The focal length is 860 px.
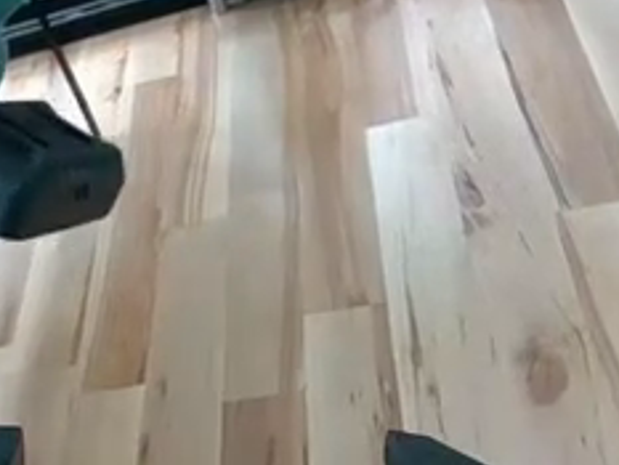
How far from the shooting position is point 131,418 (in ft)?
1.495

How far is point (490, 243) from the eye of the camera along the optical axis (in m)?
0.492

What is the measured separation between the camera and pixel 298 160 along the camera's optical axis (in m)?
0.577

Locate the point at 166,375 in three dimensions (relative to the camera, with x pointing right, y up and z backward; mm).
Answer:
(-80, -80, -472)

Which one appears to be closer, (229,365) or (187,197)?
(229,365)

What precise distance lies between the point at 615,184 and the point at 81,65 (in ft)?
1.433

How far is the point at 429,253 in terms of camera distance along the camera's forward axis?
0.495 metres

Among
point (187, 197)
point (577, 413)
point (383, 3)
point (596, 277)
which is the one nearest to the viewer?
point (577, 413)

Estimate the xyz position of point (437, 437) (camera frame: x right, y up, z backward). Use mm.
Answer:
(58, -96, -414)

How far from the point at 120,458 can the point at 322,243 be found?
174 millimetres

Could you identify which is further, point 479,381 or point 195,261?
point 195,261

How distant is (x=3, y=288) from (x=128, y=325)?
0.110 metres

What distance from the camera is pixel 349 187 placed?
1.800 feet

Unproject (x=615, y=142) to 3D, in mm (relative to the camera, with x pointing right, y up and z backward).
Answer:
(166, 48, -527)

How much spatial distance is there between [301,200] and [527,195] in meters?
0.129

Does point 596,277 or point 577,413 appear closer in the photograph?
point 577,413

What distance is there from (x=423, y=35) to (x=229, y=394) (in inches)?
12.31

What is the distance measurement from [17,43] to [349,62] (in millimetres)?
315

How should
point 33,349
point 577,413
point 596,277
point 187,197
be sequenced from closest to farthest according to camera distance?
point 577,413 < point 596,277 < point 33,349 < point 187,197

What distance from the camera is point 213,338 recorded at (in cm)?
48.4

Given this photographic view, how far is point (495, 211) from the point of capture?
509mm

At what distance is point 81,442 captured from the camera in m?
0.450

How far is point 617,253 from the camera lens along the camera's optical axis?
0.469m
